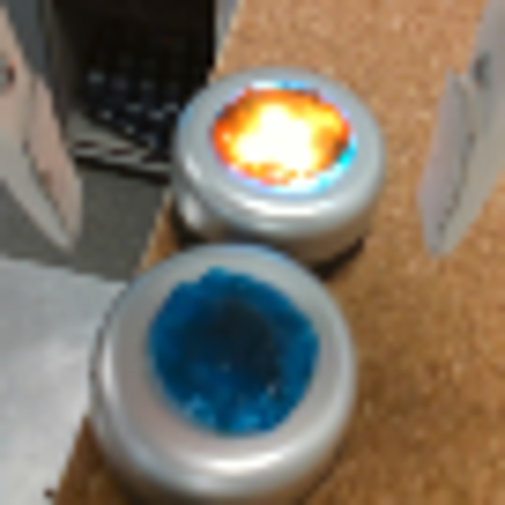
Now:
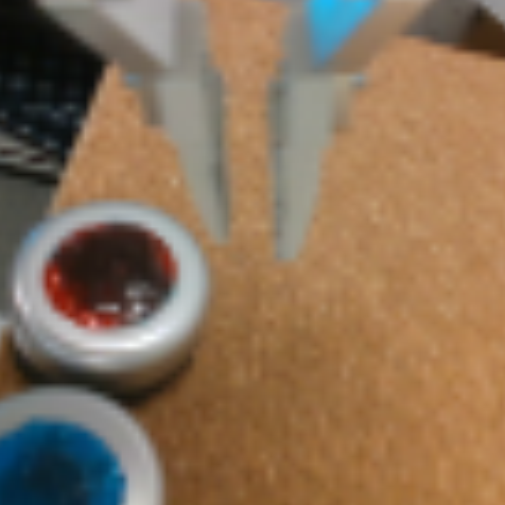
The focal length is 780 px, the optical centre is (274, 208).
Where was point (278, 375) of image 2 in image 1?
[457, 267]
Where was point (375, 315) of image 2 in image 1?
out of view
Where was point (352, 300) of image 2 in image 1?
out of view
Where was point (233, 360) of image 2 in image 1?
[406, 250]
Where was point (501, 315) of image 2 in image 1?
out of view
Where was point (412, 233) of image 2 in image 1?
out of view
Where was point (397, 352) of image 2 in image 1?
out of view
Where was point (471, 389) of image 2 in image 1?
out of view
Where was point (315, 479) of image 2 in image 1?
out of view
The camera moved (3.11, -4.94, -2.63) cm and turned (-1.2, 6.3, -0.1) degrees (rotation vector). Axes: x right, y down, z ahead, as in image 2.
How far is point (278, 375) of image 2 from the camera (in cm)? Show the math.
In image 1: (457, 267)
Lens distortion: small
Without the rotation = (457, 267) rotated by (1.2, -6.3, 0.1) degrees = (368, 250)
Parallax in y = 250 − 375 = -125 px
Pixels from centre = 250 − 208 = 42 px
Depth = (focal length × move down − pixels from centre × move ahead) ÷ parallax = (780 × (-4.94) − 42 × (-2.63)) ÷ (-125) = (-3853.2 − (-110.46)) ÷ (-125) = -3742.74 ÷ (-125) = 29.9 cm
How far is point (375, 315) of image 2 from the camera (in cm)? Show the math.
In image 1: out of view, so can't triangulate
Estimated depth ≈ 32.2 cm
